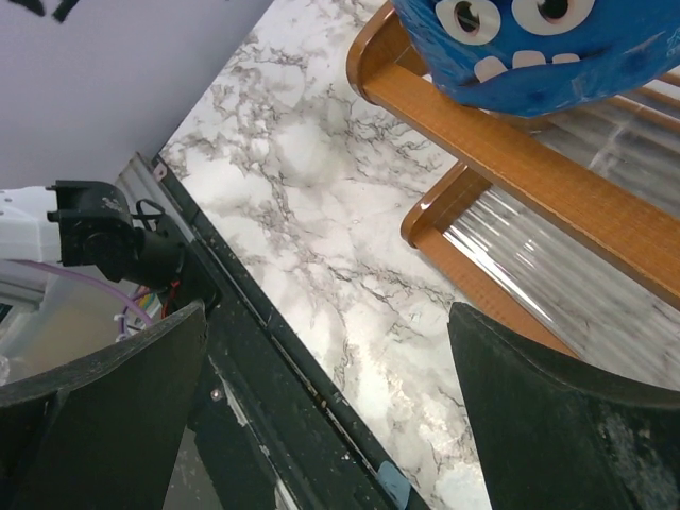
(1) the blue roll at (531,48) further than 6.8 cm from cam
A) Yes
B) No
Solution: A) Yes
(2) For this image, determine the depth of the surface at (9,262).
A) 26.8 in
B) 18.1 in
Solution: A) 26.8 in
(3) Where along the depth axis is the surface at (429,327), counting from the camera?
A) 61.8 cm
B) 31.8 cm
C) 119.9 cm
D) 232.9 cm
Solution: B) 31.8 cm
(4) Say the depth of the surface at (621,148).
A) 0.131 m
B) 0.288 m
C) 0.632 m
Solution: B) 0.288 m
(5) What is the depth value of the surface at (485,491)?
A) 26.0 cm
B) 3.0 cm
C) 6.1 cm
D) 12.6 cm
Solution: A) 26.0 cm
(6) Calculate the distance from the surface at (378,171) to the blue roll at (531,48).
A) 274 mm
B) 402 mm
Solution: A) 274 mm
